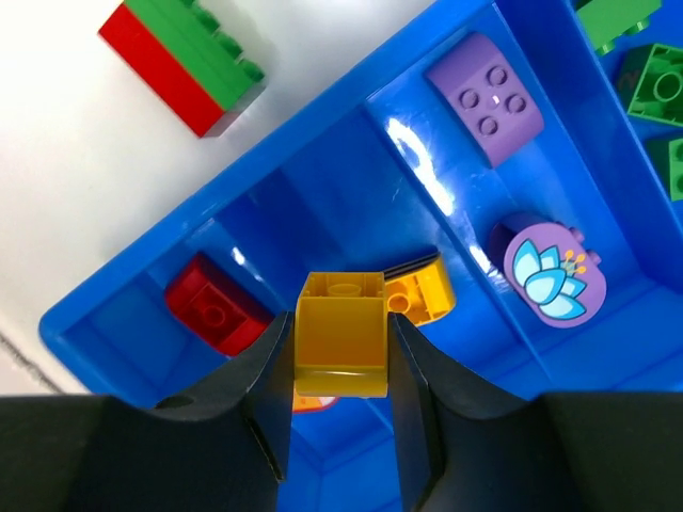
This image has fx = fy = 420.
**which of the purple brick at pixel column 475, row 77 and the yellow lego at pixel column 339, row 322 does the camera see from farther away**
The purple brick is the more distant one.

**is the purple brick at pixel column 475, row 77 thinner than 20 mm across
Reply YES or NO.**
NO

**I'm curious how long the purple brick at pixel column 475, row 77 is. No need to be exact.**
That's around 57 mm.

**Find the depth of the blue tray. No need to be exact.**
Close to 233 mm.

